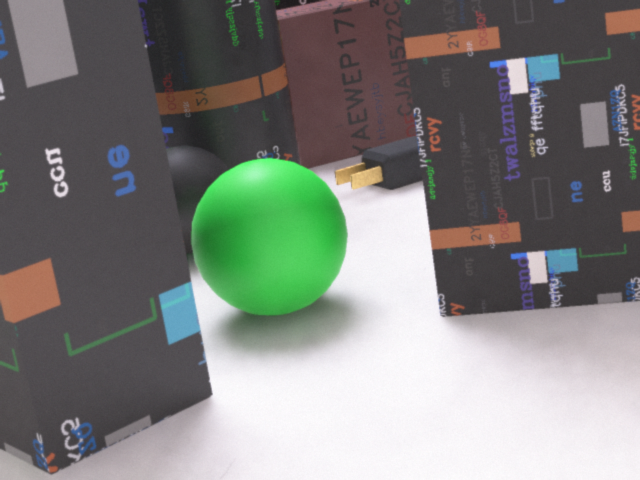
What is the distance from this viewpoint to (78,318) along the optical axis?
333mm

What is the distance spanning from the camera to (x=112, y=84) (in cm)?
33.1

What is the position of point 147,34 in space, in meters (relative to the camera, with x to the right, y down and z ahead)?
(-0.071, -0.085, 0.522)

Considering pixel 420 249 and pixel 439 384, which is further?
pixel 420 249

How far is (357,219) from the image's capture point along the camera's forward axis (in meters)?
0.516

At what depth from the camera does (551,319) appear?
0.385m

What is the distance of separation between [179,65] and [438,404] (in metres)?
0.234

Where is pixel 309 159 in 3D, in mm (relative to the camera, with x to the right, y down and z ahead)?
(-5, -39, 608)

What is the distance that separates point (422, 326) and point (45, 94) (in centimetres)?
14.2

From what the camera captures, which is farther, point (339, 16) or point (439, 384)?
point (339, 16)

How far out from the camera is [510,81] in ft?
1.220

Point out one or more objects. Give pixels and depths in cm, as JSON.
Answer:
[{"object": "box", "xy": [346, 77], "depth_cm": 60.7}]

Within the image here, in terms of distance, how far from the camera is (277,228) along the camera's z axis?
395 millimetres

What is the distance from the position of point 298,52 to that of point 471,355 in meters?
0.263

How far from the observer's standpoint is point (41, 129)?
12.55 inches

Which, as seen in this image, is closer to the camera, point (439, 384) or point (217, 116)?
point (439, 384)

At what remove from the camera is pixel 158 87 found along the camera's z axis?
0.529 meters
